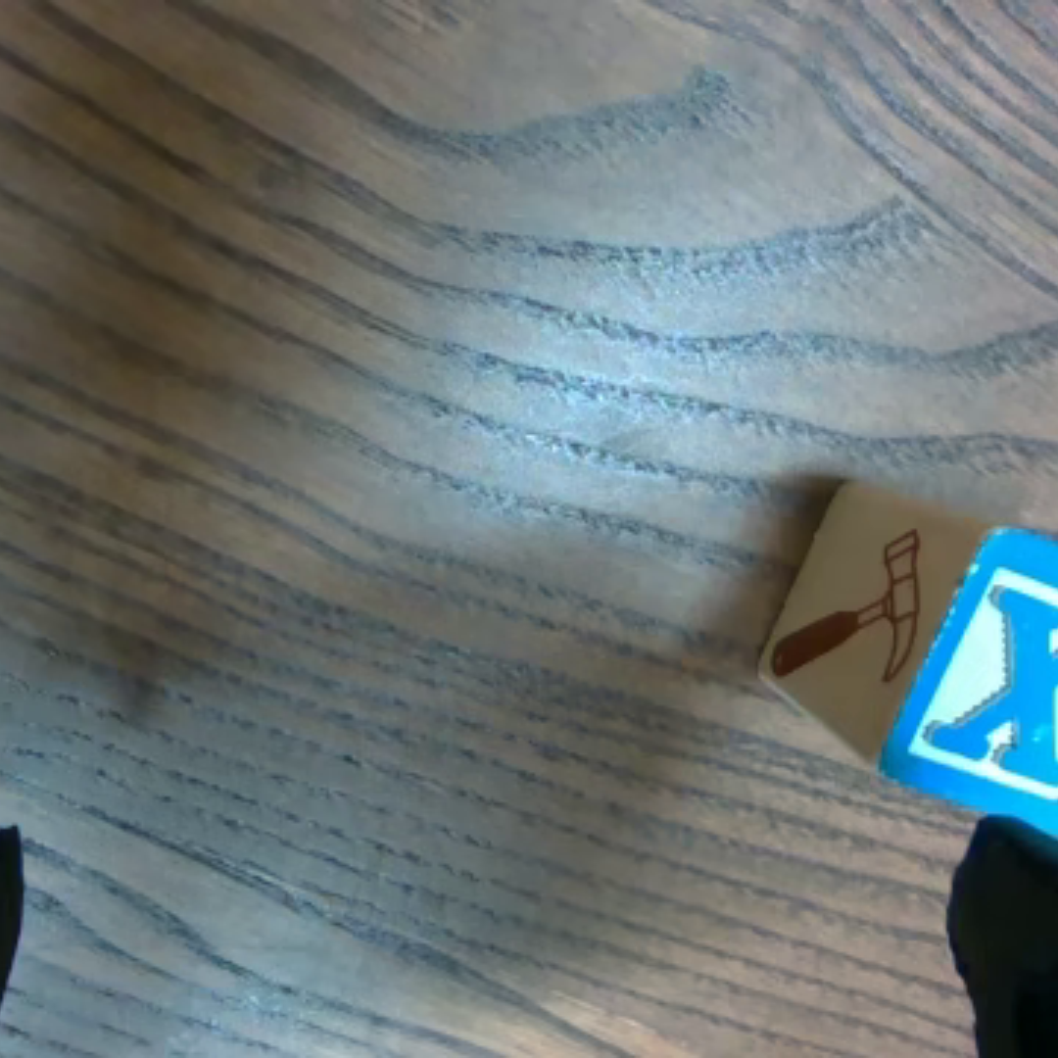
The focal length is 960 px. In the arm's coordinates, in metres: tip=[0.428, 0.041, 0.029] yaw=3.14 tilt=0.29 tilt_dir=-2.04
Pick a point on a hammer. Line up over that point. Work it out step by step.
Hammer: pixel (821, 636)
Spot straight below the gripper: (407, 726)
Gap right in the image ~ 0.052 m
Gap up in the image ~ 0.015 m
Image right, in the arm's axes = (cos(yaw), sin(yaw)) = (cos(3.14), sin(3.14)) = (-1.000, 0.002)
Image up, in the arm's axes = (-sin(yaw), cos(yaw)) = (-0.002, -1.000)
Move = gap right * image right + gap up * image up = 0.052 * (-1.000, 0.002) + 0.015 * (-0.002, -1.000) = (-0.052, -0.015) m
New position = tip + move = (0.428, 0.041) + (-0.052, -0.015) = (0.376, 0.026) m
Distance to move = sqrt((-0.052)**2 + (-0.015)**2) = 0.054 m
Lined up before moving (within 0.02 m)? 0.054 >= 0.02, so no
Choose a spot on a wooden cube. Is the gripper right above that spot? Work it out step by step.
Wooden cube: pixel (980, 650)
Spot straight below the gripper: (407, 726)
Gap right in the image ~ 0.060 m
Gap up in the image ~ 0.019 m
Image right, in the arm's axes = (cos(yaw), sin(yaw)) = (cos(3.14), sin(3.14)) = (-1.000, 0.002)
Image up, in the arm's axes = (-sin(yaw), cos(yaw)) = (-0.002, -1.000)
Move = gap right * image right + gap up * image up = 0.060 * (-1.000, 0.002) + 0.019 * (-0.002, -1.000) = (-0.060, -0.019) m
New position = tip + move = (0.428, 0.041) + (-0.060, -0.019) = (0.368, 0.022) m
Distance to move = sqrt((-0.060)**2 + (-0.019)**2) = 0.063 m
Lined up (within 0.02 m)? 0.063 >= 0.02, so no
